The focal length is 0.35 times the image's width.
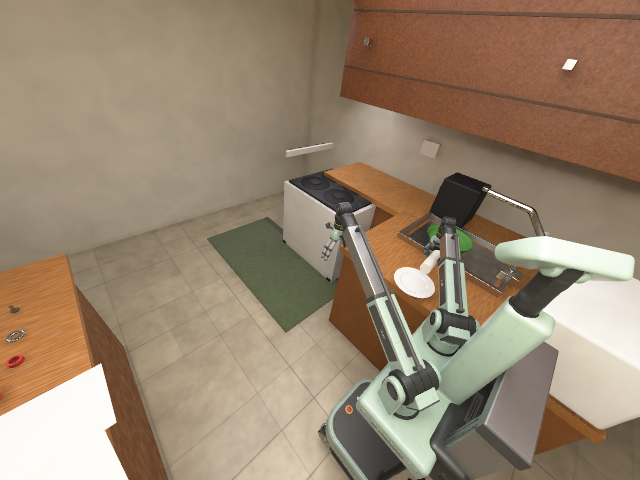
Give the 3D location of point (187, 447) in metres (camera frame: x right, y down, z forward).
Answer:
(-0.833, 1.305, 1.521)

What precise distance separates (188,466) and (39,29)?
318.5 cm

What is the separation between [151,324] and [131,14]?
8.656 ft

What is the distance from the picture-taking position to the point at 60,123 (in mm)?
2080

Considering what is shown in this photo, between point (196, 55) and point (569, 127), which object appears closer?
point (569, 127)

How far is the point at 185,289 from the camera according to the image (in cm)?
243.6

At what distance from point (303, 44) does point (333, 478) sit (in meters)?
4.363

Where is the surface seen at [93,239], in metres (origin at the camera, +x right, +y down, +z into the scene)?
(-2.520, -0.006, 2.691)

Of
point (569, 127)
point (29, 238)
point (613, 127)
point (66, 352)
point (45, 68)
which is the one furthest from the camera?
point (29, 238)

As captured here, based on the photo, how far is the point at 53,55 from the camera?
187.4 cm

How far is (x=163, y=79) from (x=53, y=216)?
1720 mm

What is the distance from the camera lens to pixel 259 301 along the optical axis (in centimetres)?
241.1

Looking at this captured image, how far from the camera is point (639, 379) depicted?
861 mm

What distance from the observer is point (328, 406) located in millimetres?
1783

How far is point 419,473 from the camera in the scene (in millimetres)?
749

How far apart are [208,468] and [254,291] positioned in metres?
1.336

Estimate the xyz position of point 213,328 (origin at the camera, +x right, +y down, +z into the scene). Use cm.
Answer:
(-94.7, 78.7, 215.0)

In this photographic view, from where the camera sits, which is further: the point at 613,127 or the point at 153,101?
the point at 153,101

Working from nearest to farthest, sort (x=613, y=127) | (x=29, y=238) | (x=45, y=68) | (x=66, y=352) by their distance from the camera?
(x=66, y=352), (x=613, y=127), (x=45, y=68), (x=29, y=238)

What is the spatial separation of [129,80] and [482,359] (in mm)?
3267

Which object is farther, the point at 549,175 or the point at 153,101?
the point at 153,101

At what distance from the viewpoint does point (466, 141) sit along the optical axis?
7.841ft

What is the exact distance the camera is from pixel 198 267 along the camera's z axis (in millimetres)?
2680
